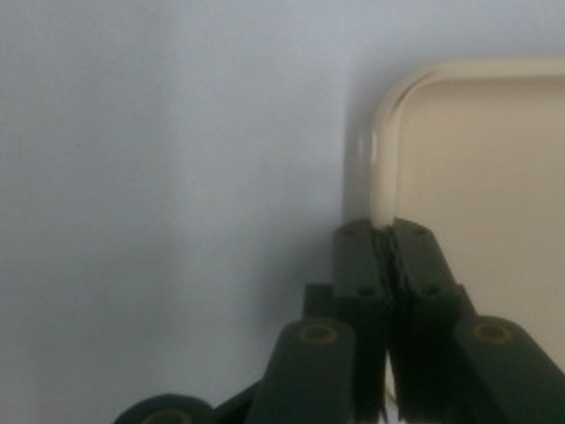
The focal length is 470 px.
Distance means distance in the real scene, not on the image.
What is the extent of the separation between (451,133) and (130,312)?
0.257ft

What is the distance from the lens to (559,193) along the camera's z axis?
0.12m

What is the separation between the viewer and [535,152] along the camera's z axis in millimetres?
115

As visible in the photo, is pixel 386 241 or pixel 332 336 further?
pixel 386 241

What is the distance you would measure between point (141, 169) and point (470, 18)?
0.268 ft

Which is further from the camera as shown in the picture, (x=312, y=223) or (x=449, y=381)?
(x=312, y=223)

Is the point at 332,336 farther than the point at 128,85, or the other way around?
the point at 128,85

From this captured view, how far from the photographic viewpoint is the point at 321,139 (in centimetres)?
10.7

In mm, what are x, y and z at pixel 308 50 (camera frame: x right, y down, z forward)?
(6, -35, 103)

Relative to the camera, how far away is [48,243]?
10.2 centimetres

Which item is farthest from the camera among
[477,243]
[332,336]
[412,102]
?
[477,243]

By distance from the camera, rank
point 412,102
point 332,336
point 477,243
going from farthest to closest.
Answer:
point 477,243, point 412,102, point 332,336

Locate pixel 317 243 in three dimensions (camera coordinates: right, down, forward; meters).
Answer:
(0.008, 0.007, 0.111)

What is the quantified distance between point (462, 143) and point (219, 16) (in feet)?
0.18

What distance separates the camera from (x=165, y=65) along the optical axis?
0.325ft

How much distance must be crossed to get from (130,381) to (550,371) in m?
0.09

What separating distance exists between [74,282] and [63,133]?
0.03 m

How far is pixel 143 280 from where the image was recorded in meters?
0.11

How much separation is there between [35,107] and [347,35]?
0.07 m

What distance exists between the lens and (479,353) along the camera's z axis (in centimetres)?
6.2

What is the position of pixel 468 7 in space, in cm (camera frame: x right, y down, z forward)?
(4.3, -4.8, 10.6)

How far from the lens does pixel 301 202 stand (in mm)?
108

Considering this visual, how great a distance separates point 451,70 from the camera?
0.321ft
